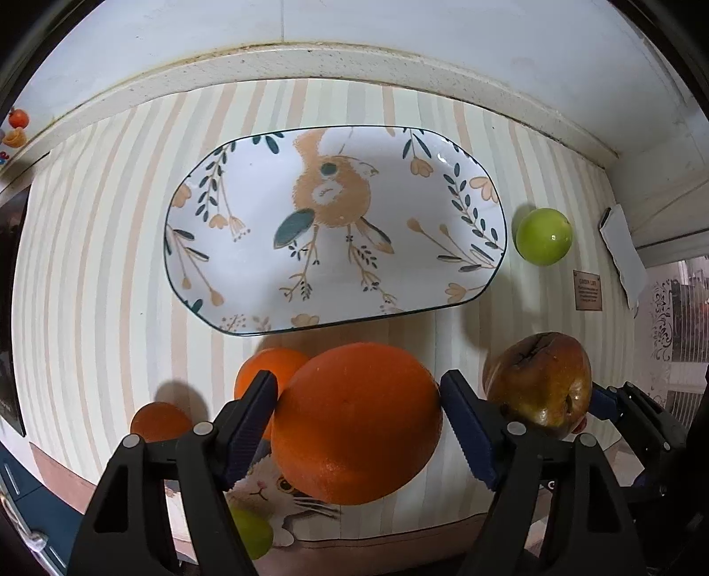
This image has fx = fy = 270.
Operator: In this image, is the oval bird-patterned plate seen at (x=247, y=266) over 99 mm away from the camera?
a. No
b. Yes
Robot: b. Yes
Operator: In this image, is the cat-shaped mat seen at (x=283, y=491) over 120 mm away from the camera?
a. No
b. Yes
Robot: b. Yes
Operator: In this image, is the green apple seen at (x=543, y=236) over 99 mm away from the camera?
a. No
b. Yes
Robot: b. Yes
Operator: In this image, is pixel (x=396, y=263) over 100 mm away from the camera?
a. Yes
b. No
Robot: a. Yes
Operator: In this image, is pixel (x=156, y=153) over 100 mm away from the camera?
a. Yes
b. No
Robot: a. Yes
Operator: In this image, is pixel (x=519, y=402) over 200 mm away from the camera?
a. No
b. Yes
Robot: a. No
